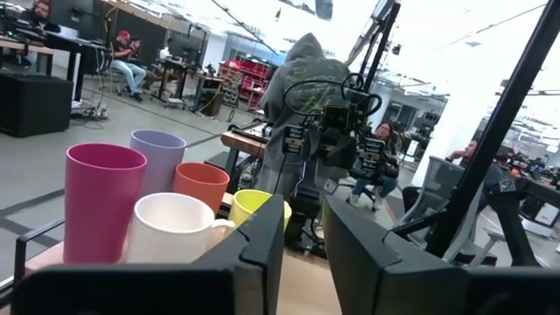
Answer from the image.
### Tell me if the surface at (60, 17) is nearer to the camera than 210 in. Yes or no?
Yes

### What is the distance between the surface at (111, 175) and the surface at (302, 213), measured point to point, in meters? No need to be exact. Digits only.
0.55

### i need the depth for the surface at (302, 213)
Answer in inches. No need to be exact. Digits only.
30

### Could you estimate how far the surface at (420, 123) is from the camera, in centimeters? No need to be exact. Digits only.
486

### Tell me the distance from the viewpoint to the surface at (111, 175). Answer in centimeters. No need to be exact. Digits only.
28

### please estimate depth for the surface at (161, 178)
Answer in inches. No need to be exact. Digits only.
16

